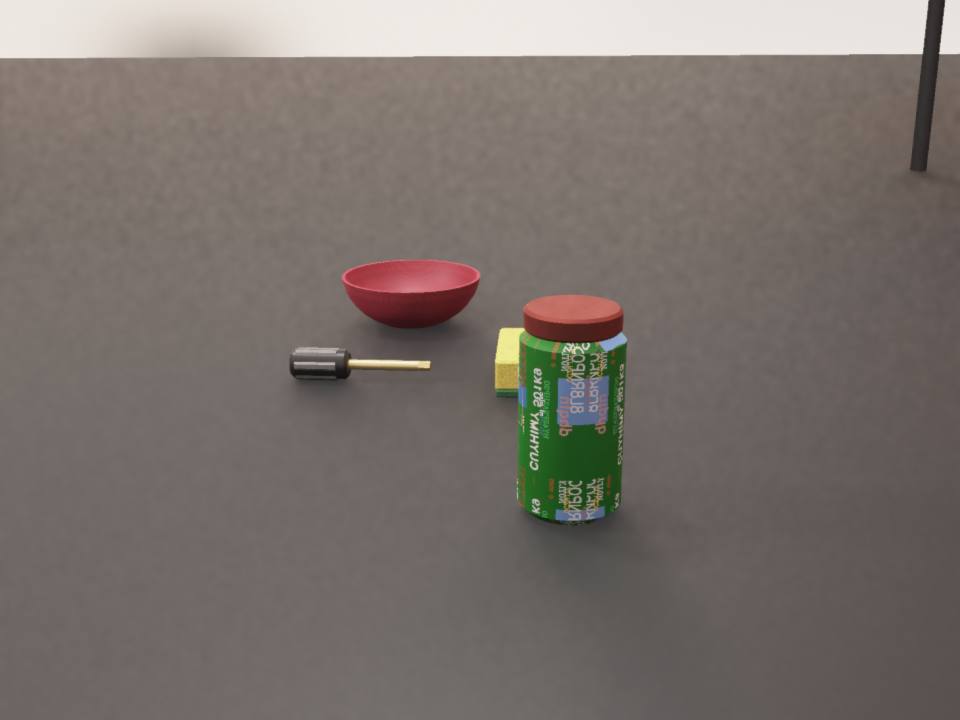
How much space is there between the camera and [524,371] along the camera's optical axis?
2.418ft

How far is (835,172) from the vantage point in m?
2.118

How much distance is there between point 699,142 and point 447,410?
1.703 meters

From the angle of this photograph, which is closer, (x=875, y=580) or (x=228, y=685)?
(x=228, y=685)

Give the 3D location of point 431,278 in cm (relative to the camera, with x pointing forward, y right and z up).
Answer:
(125.5, -5.1, 8.6)

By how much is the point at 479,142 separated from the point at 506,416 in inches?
65.12

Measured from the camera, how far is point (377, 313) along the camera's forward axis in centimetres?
115.4

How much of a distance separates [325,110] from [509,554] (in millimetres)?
2577

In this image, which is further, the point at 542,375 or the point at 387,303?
the point at 387,303

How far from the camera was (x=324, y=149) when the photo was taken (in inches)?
95.26

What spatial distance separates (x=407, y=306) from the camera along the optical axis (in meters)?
1.137

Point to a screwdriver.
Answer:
(341, 364)

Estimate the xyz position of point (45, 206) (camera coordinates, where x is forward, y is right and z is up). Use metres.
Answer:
(1.819, -0.666, 0.235)

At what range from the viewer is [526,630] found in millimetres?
633

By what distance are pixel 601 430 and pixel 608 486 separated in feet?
0.132

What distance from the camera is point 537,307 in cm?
73.8

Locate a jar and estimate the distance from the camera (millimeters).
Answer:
(571, 408), 724 millimeters

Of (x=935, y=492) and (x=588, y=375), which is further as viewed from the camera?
(x=935, y=492)

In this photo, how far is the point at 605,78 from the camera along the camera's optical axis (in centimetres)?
411.4
